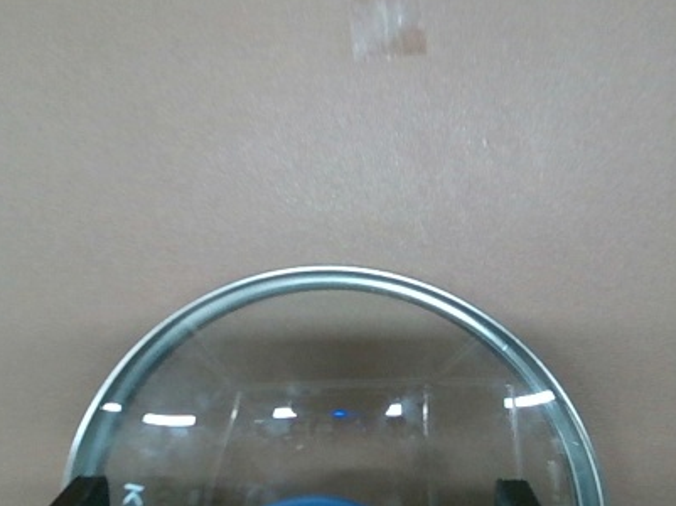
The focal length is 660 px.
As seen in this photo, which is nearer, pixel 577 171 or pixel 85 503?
pixel 85 503

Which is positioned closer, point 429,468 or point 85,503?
point 85,503

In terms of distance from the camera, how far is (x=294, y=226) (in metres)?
0.209

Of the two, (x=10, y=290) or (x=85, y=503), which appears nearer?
(x=85, y=503)

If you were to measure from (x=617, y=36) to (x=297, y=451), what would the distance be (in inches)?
6.52

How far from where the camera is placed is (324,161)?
20.9cm

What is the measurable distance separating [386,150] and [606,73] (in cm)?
7.3

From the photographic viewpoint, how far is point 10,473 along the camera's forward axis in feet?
0.705

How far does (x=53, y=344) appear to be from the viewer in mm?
214

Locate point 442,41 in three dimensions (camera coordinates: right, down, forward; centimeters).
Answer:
(3.3, -6.7, 20.6)

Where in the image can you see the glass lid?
[338, 442]

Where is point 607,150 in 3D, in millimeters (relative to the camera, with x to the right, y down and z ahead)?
(85, -32, 203)

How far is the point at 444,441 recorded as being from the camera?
20.6cm

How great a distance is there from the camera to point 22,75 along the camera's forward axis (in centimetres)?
21.5

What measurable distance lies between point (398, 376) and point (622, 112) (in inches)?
4.29

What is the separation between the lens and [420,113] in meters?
0.207

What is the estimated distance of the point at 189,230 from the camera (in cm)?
21.1

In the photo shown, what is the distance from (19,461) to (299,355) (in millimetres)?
99
